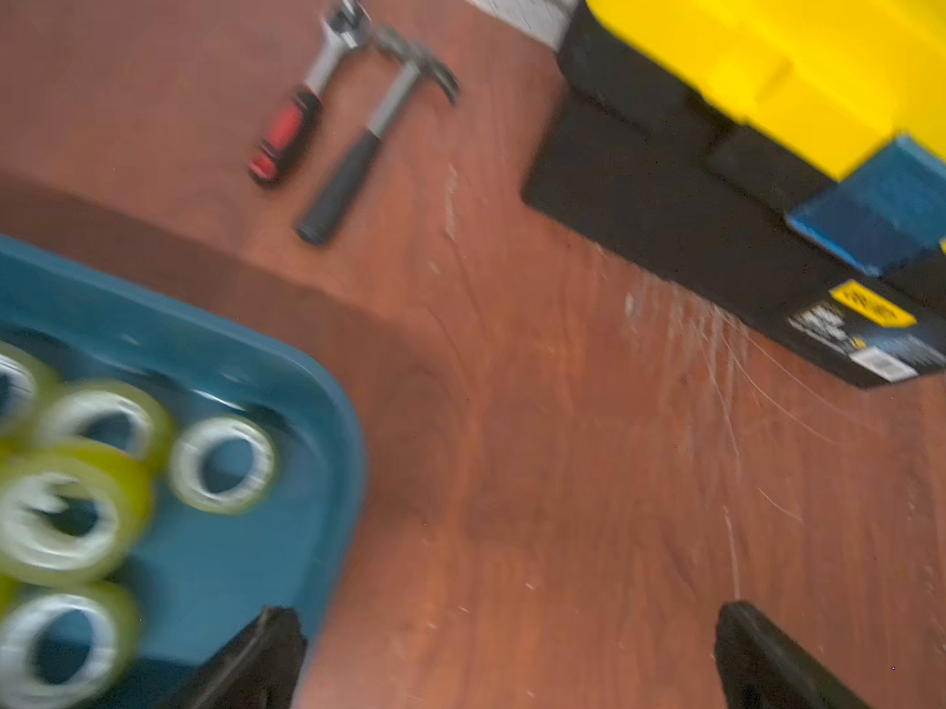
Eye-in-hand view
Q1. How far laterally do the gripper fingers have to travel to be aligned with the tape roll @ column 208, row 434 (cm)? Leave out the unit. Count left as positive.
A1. 14.0

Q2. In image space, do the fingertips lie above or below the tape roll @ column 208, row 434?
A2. below

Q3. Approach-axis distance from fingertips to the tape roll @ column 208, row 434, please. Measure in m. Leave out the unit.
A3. 0.103

